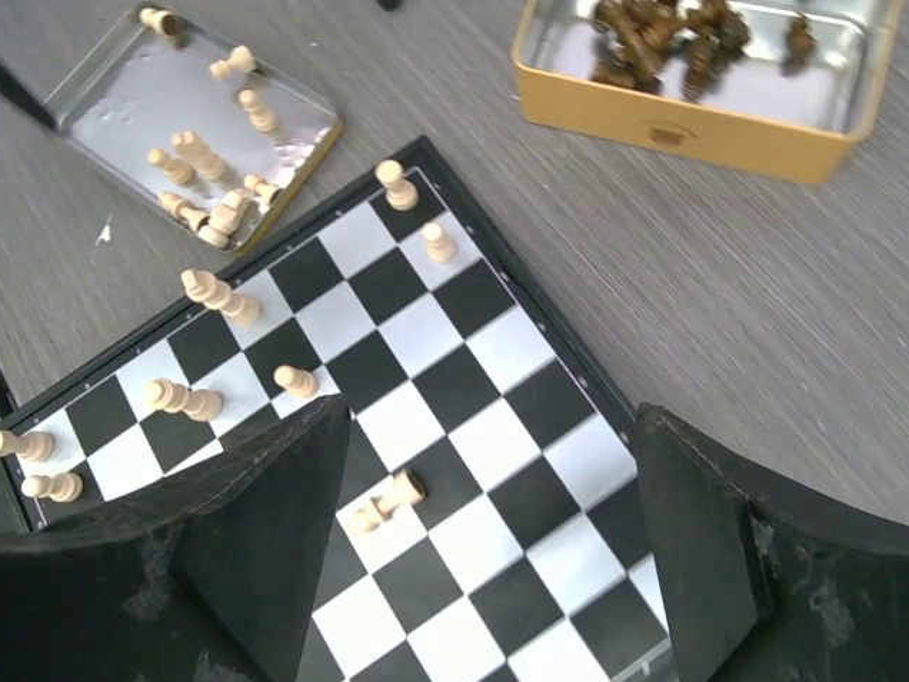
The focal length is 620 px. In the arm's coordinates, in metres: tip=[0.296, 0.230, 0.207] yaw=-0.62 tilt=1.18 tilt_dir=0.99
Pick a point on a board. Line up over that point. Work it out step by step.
Board: pixel (498, 589)
Where the gripper would land: (528, 478)
Gap right in the picture ≈ -0.016 m
Gap up in the picture ≈ -0.053 m
Picture right, in the arm's axes = (cos(yaw), sin(yaw)) = (cos(-0.62), sin(-0.62)) = (0.814, -0.581)
Picture up, in the arm's axes = (-sin(yaw), cos(yaw)) = (0.581, 0.814)
Move = gap right * picture right + gap up * picture up = -0.016 * (0.814, -0.581) + (-0.053) * (0.581, 0.814) = (-0.044, -0.034) m
Goal = tip + move = (0.296, 0.230) + (-0.044, -0.034) = (0.252, 0.196) m
Distance to move = sqrt((-0.044)^2 + (-0.034)^2) = 0.056 m
Lined up before moving (within 0.02 m)? 0.056 >= 0.02, so no
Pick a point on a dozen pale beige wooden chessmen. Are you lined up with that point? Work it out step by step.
Dozen pale beige wooden chessmen: pixel (169, 396)
Where the gripper would land: (528, 478)
Gap right in the picture ≈ -0.175 m
Gap up in the picture ≈ 0.036 m
Picture right, in the arm's axes = (cos(yaw), sin(yaw)) = (cos(-0.62), sin(-0.62)) = (0.814, -0.581)
Picture up, in the arm's axes = (-sin(yaw), cos(yaw)) = (0.581, 0.814)
Move = gap right * picture right + gap up * picture up = -0.175 * (0.814, -0.581) + 0.036 * (0.581, 0.814) = (-0.122, 0.131) m
Goal = tip + move = (0.296, 0.230) + (-0.122, 0.131) = (0.174, 0.361) m
Distance to move = sqrt((-0.122)^2 + 0.131^2) = 0.179 m
Lined up (within 0.02 m)? 0.179 >= 0.02, so no
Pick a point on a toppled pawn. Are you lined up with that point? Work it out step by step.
Toppled pawn: pixel (405, 493)
Where the gripper would land: (528, 478)
Gap right in the picture ≈ -0.061 m
Gap up in the picture ≈ -0.008 m
Picture right, in the arm's axes = (cos(yaw), sin(yaw)) = (cos(-0.62), sin(-0.62)) = (0.814, -0.581)
Picture up, in the arm's axes = (-sin(yaw), cos(yaw)) = (0.581, 0.814)
Move = gap right * picture right + gap up * picture up = -0.061 * (0.814, -0.581) + (-0.008) * (0.581, 0.814) = (-0.054, 0.029) m
Goal = tip + move = (0.296, 0.230) + (-0.054, 0.029) = (0.242, 0.259) m
Distance to move = sqrt((-0.054)^2 + 0.029^2) = 0.061 m
Lined up (within 0.02 m)? 0.061 >= 0.02, so no
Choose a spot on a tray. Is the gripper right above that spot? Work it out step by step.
Tray: pixel (140, 93)
Where the gripper would land: (528, 478)
Gap right in the picture ≈ -0.270 m
Gap up in the picture ≈ 0.266 m
Picture right, in the arm's axes = (cos(yaw), sin(yaw)) = (cos(-0.62), sin(-0.62)) = (0.814, -0.581)
Picture up, in the arm's axes = (-sin(yaw), cos(yaw)) = (0.581, 0.814)
Move = gap right * picture right + gap up * picture up = -0.270 * (0.814, -0.581) + 0.266 * (0.581, 0.814) = (-0.065, 0.373) m
Goal = tip + move = (0.296, 0.230) + (-0.065, 0.373) = (0.231, 0.603) m
Distance to move = sqrt((-0.065)^2 + 0.373^2) = 0.379 m
Lined up (within 0.02 m)? 0.379 >= 0.02, so no
